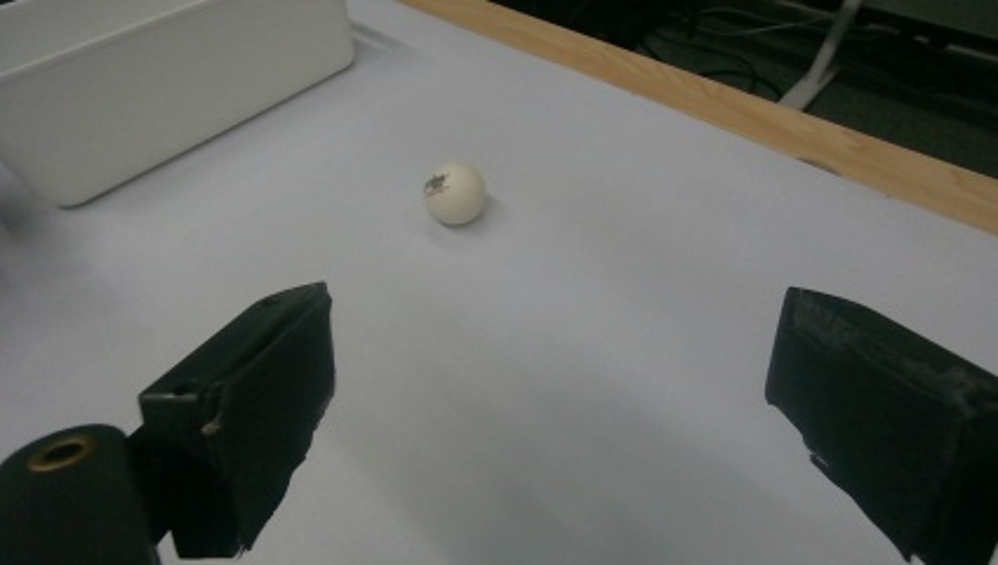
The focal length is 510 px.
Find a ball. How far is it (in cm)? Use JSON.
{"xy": [455, 191], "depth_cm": 31.1}
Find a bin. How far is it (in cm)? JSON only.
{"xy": [165, 71], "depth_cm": 34.4}
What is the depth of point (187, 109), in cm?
36.8
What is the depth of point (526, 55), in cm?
47.8
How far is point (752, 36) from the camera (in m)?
1.841
